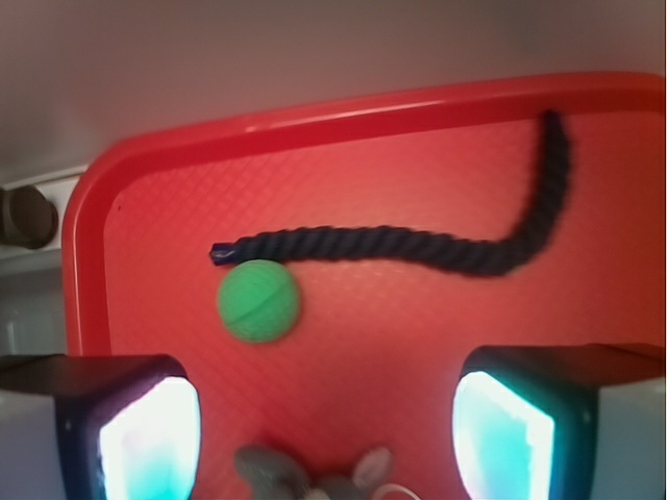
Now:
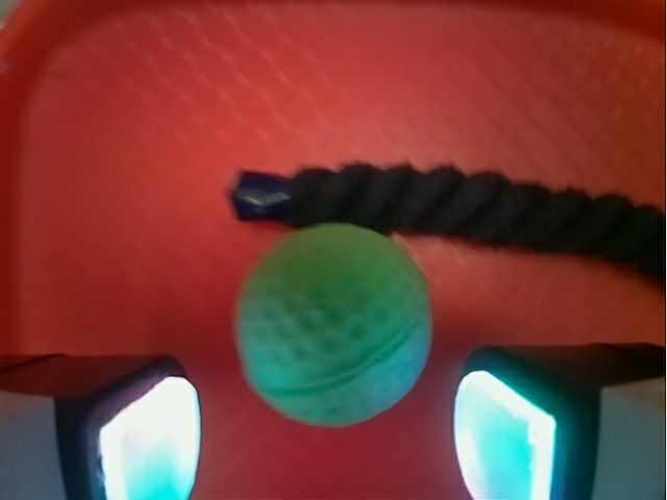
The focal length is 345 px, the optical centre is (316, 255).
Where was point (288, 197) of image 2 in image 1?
[234, 251]
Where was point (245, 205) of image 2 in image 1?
[215, 258]
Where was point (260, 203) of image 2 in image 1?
[223, 256]
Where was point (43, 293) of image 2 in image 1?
[120, 320]
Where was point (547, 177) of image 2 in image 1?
[364, 221]
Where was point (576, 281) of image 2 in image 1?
[390, 270]
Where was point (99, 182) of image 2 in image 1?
[146, 259]
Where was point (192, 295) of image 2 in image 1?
[198, 308]
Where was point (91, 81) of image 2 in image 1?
[136, 209]
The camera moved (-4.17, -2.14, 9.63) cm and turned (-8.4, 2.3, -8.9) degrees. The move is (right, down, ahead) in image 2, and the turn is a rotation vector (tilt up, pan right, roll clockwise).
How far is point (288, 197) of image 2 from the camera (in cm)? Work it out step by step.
In image 1: (234, 251)
Lens distortion: small
With the camera's turn undone = (234, 251) rotated by (8.4, -2.3, 8.9) degrees = (224, 186)
Shift in x = 224 - 288 = -64 px
Pixels from centre = 224 - 316 = -92 px
Depth = (focal length · move right - pixels from centre · move ahead) / shift = (345 · (-4.17) - (-92) · 9.63) / (-64) = (-1438.65 - (-885.96)) / (-64) = -552.69 / (-64) = 8.6 cm
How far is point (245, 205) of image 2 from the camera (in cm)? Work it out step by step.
In image 1: (215, 258)
Lens distortion: small
With the camera's turn undone = (215, 258) rotated by (8.4, -2.3, 8.9) degrees = (203, 190)
Shift in x = 203 - 245 = -42 px
Pixels from centre = 203 - 316 = -113 px
Depth = (focal length · move right - pixels from centre · move ahead) / shift = (345 · (-4.17) - (-113) · 9.63) / (-42) = (-1438.65 - (-1088.19)) / (-42) = -350.46 / (-42) = 8.3 cm
